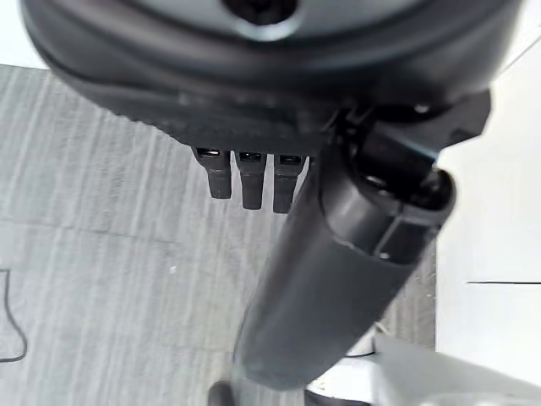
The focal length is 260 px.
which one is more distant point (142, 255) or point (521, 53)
point (142, 255)
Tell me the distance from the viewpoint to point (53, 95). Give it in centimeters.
about 73.4 cm
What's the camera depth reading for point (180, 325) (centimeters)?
about 60.8 cm
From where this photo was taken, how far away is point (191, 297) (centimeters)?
about 62.2 cm
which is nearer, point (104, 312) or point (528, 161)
point (528, 161)
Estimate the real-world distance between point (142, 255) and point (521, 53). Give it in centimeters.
about 91.1 cm
